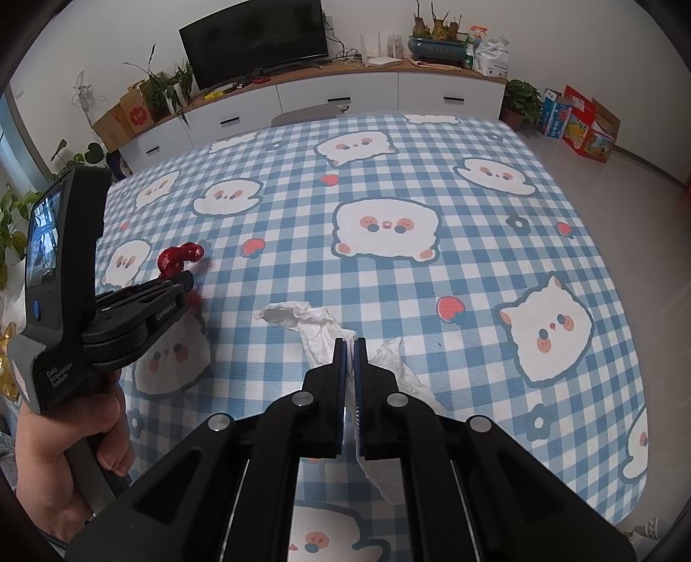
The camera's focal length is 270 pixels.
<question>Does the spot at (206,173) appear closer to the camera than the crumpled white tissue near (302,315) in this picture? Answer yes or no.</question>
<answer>No.</answer>
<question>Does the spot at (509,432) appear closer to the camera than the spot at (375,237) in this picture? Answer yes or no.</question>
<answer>Yes.</answer>
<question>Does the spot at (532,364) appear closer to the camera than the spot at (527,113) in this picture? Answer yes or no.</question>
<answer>Yes.</answer>
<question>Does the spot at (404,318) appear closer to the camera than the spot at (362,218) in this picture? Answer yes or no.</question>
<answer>Yes.</answer>
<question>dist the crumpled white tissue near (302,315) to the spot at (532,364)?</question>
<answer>Approximately 17.6 cm.</answer>
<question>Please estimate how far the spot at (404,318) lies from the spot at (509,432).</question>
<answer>Approximately 12.0 cm.</answer>
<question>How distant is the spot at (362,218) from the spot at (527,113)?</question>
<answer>Approximately 152.8 cm.</answer>
